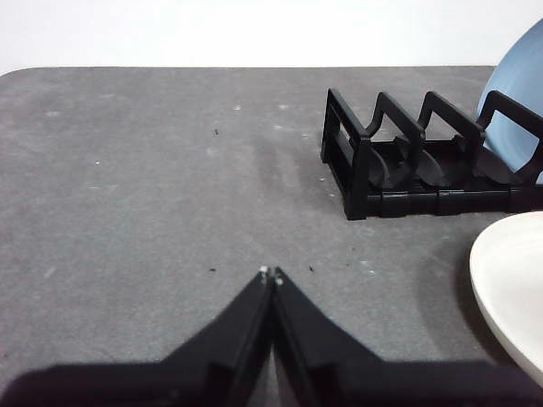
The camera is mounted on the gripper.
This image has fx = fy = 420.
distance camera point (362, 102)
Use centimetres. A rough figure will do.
Approx. 61 centimetres
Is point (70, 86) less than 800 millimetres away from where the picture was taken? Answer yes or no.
Yes
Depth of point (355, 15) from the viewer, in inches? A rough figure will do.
Approx. 28 inches
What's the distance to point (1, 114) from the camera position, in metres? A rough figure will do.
Approx. 0.53 metres
